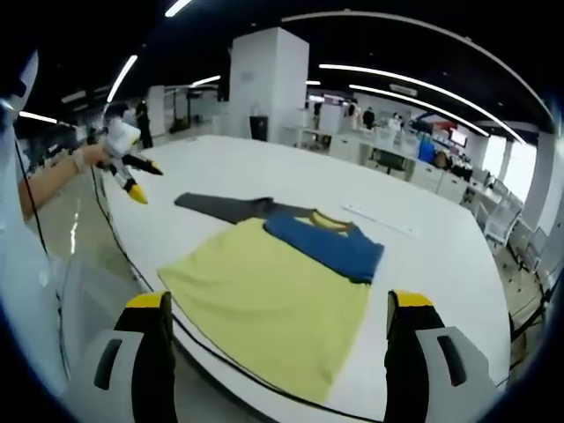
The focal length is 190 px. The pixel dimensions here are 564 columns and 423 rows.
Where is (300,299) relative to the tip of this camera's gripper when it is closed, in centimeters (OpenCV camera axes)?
(2.6, 10.0, 17.7)

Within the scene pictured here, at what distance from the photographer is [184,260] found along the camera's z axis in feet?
1.162

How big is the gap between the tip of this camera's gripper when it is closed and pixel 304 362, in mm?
181

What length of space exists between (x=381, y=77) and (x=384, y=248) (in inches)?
245.78

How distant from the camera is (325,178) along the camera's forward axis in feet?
2.686

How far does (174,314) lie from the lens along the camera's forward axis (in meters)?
0.248

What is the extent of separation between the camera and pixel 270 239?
0.439 meters

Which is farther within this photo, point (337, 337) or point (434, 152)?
point (434, 152)

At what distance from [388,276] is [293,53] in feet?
11.468

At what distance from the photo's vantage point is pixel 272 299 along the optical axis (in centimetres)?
30.1

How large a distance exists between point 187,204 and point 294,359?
0.528 m

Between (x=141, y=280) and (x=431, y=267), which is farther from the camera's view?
(x=431, y=267)

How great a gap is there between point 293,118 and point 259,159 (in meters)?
2.018

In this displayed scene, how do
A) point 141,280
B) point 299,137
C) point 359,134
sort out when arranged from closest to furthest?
point 141,280
point 359,134
point 299,137

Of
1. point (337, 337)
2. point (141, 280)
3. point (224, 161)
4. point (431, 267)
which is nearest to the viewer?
point (337, 337)

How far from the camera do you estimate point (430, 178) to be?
170.4cm

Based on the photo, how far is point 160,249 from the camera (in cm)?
37.3

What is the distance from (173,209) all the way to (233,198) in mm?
202

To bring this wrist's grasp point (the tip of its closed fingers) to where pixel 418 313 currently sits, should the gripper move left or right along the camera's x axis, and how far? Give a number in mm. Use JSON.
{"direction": "right", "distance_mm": 58}

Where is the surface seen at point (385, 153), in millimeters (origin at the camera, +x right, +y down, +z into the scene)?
(1912, -1042, 2854)

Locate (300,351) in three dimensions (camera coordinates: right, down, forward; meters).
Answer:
(0.032, 0.207, 0.220)

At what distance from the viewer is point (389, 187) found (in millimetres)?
809

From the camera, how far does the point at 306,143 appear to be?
3203 millimetres

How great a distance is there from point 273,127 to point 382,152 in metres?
1.977

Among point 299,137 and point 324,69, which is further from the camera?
point 324,69

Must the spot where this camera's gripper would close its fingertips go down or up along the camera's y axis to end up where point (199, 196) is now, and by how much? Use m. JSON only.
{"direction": "up", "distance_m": 0.110}

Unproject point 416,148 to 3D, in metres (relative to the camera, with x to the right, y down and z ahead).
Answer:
(1.754, -0.808, 1.813)
